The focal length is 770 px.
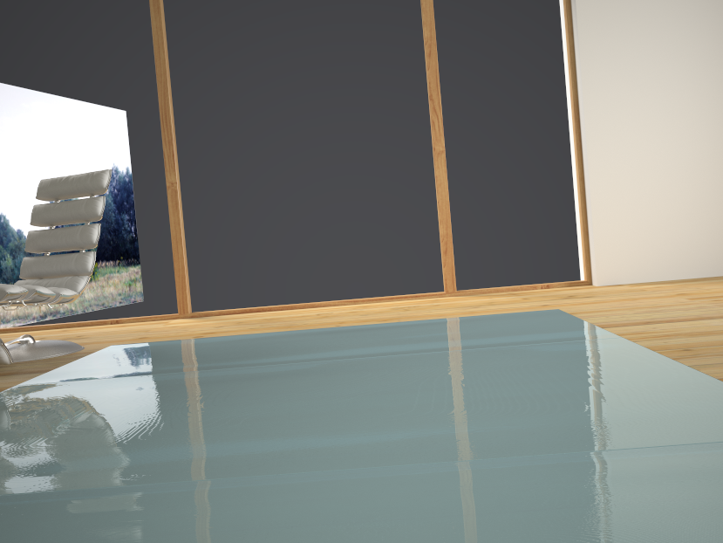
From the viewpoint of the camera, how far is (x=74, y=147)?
5428mm

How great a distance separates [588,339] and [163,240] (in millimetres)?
3345

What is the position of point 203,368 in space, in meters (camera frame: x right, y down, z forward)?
(-0.64, 0.39, 3.13)

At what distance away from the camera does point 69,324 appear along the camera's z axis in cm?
547

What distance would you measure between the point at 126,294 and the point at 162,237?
483mm

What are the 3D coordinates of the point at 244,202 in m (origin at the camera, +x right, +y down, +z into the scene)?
(-0.82, -0.48, 5.41)

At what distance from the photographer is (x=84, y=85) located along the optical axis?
17.7ft

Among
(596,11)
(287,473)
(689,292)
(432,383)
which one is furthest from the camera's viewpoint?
(596,11)

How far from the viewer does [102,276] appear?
5.47m

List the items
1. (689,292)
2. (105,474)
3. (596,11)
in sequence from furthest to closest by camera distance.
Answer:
(596,11), (689,292), (105,474)

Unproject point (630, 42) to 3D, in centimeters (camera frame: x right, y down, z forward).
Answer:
(179, -152, 514)

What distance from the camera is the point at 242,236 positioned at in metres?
5.43

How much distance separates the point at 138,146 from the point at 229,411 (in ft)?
11.8

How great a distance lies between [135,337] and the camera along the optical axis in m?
4.50

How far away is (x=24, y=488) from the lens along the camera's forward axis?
169 centimetres

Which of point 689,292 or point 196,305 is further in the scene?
point 196,305

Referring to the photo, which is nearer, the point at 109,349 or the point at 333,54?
the point at 109,349

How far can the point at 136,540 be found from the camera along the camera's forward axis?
1.33 meters

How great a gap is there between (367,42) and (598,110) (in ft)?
5.36

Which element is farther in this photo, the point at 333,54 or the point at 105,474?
the point at 333,54

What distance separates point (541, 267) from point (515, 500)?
164 inches

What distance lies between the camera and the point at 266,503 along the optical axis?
4.79 ft

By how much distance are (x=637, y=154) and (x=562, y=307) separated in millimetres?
1589
